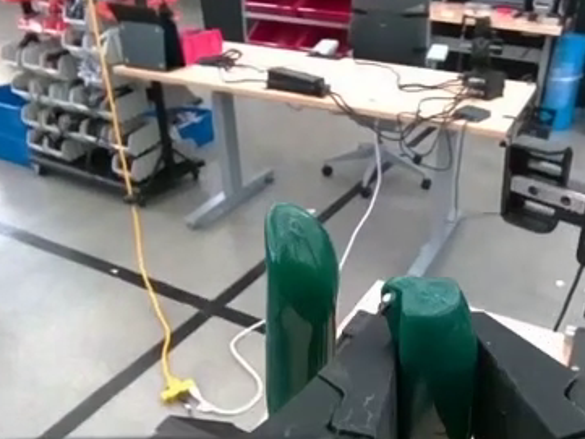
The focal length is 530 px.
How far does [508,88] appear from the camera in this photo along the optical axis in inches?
86.43

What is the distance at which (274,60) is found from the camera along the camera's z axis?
2.58m

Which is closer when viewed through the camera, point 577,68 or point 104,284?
point 104,284

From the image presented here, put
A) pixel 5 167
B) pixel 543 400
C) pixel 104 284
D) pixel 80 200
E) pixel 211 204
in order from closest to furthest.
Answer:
1. pixel 543 400
2. pixel 104 284
3. pixel 211 204
4. pixel 80 200
5. pixel 5 167

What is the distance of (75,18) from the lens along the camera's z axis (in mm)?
2712

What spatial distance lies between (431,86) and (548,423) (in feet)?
7.57

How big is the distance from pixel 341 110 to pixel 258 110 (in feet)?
8.01

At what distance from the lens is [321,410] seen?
65 mm

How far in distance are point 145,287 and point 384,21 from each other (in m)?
2.01

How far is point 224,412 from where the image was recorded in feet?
5.79

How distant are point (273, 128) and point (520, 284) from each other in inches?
93.48

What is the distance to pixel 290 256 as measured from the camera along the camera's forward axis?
0.322 feet

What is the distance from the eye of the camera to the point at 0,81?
4.73m

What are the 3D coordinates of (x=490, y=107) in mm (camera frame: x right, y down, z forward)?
(773, -442, 1982)

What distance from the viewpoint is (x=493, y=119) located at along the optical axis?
1.88 metres

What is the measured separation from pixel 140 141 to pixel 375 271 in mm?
1437

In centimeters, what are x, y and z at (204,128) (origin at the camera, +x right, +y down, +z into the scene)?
(-55.7, -59.4, 365.2)

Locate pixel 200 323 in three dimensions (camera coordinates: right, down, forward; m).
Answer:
(-0.361, 0.418, 2.177)

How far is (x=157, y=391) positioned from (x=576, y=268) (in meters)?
1.93

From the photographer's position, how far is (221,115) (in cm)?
287.6

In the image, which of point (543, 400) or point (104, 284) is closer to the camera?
point (543, 400)

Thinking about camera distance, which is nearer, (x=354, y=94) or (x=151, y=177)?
(x=354, y=94)

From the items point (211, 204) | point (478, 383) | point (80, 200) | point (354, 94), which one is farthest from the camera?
point (80, 200)
